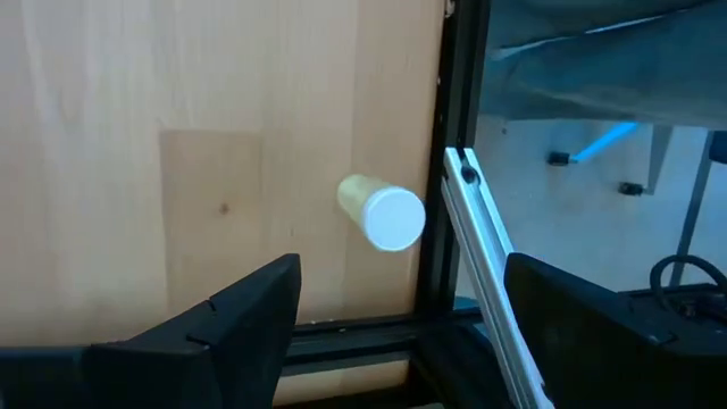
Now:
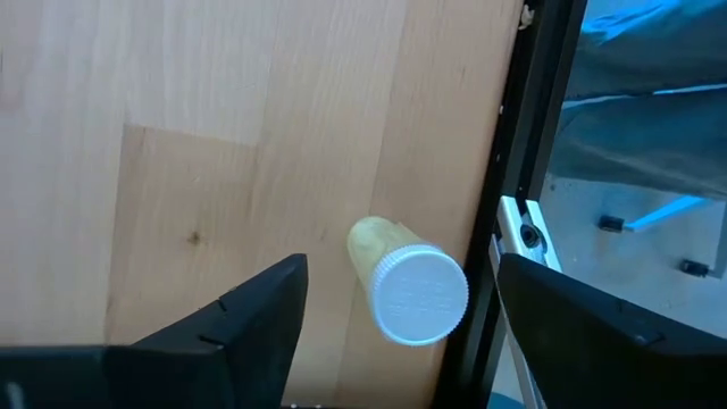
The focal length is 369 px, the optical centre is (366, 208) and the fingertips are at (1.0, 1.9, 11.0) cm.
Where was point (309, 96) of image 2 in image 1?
[294, 90]
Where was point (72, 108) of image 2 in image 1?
[118, 122]
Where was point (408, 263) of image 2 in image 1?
[383, 200]
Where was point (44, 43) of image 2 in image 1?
[91, 75]
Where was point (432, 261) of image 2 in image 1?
[399, 196]
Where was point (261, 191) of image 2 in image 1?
[269, 167]
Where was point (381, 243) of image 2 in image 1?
[362, 193]
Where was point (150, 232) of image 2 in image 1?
[190, 209]
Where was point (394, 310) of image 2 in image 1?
[380, 230]
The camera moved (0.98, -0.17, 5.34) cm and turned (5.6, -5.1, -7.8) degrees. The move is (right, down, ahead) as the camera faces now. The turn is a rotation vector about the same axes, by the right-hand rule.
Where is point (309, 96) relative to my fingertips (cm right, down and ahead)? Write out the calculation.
Same point in image 1: (294, 90)
Lens distortion: small
With the camera's turn undone = (294, 90) rotated by (-5.6, 5.1, 7.8) degrees = (343, 124)
Shift in x = 343 − 309 = 34 px
Pixels from centre = 343 − 366 = -23 px
Depth = (focal length × move right − pixels from centre × move ahead) ÷ shift = (369 × 0.98 − (-23) × 5.34) ÷ 34 = (361.62 − (-122.82)) ÷ 34 = 484.44 ÷ 34 = 14.2 cm
Right of the camera = (x − centre x) × depth ÷ focal length = (309 − 366) × 14.2 ÷ 369 = -2.2 cm
Down from the camera = (y − centre y) × depth ÷ focal length = (96 − 208) × 14.2 ÷ 369 = -4.3 cm
From the fingertips = (right, down, depth) − fingertips = (-2.2, -4.3, 14.2) − (1.0, 1.9, 11.0) = (-3.2, -6.2, 3.2) cm
Between the fingers? no
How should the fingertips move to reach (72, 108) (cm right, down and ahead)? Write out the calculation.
Same point in image 1: (118, 122)
Lens distortion: small
With the camera's turn undone = (118, 122) rotated by (-5.6, 5.1, 7.8) degrees = (178, 134)
Shift in x = 178 − 72 = 106 px
Pixels from centre = 178 − 366 = -188 px
Depth = (focal length × move right − pixels from centre × move ahead) ÷ shift = (369 × 0.98 − (-188) × 5.34) ÷ 106 = (361.62 − (-1003.92)) ÷ 106 = 1365.54 ÷ 106 = 12.9 cm
Right of the camera ≈ -10.5 cm
Down from the camera ≈ -3.5 cm
From the fingertips = (right, down, depth) − fingertips = (-10.5, -3.5, 12.9) − (1.0, 1.9, 11.0) = (-11.5, -5.4, 1.9) cm
Between the fingers? no
